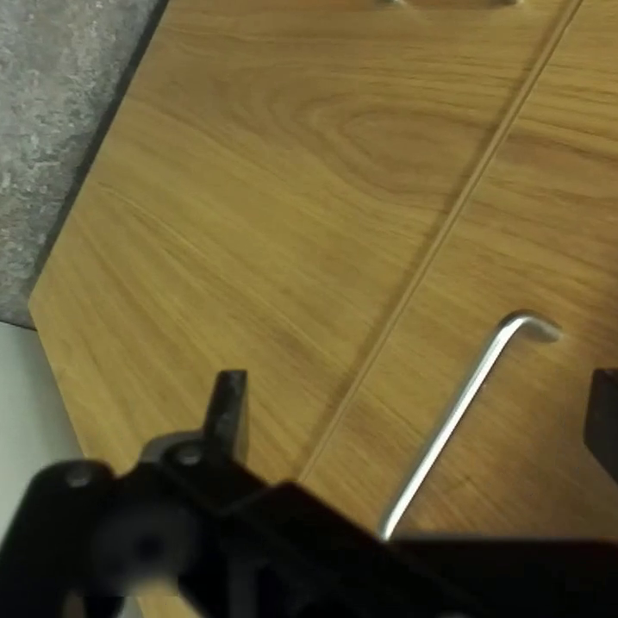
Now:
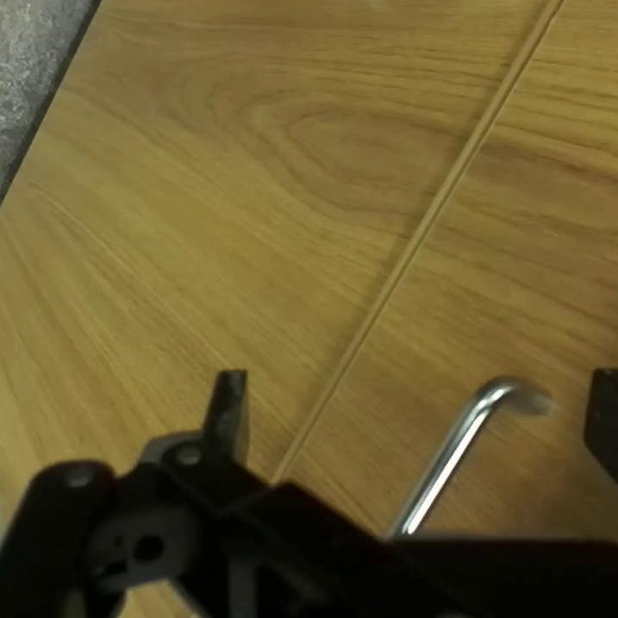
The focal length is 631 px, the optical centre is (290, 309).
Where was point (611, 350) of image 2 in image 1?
[609, 290]
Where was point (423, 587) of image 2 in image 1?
on the gripper
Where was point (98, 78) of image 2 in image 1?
[164, 86]
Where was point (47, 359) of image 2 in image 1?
[127, 336]
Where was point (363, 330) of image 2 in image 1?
[410, 289]
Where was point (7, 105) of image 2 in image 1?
[75, 113]
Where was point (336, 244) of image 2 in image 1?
[386, 221]
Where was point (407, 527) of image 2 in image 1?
[448, 435]
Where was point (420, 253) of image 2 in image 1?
[457, 225]
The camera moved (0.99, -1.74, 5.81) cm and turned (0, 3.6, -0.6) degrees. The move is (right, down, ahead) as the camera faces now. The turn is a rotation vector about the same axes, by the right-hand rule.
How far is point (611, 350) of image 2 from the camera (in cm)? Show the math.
Match in image 1: (609, 290)
Lens distortion: small
Corrected for the turn = (609, 290) rotated by (0, -3.6, 0.6) degrees = (561, 294)
Shift in y = 294 - 350 = -56 px
Pixels from centre = 294 - 309 = -15 px
Depth = (focal length × move down - pixels from centre × move ahead) / shift = (631 × (-1.74) - (-15) × 5.81) / (-56) = (-1097.94 - (-87.15)) / (-56) = -1010.79 / (-56) = 18.0 cm
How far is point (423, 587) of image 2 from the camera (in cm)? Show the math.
Match in image 1: it moves with the camera, so can't triangulate
Estimated depth ≈ 7.5 cm
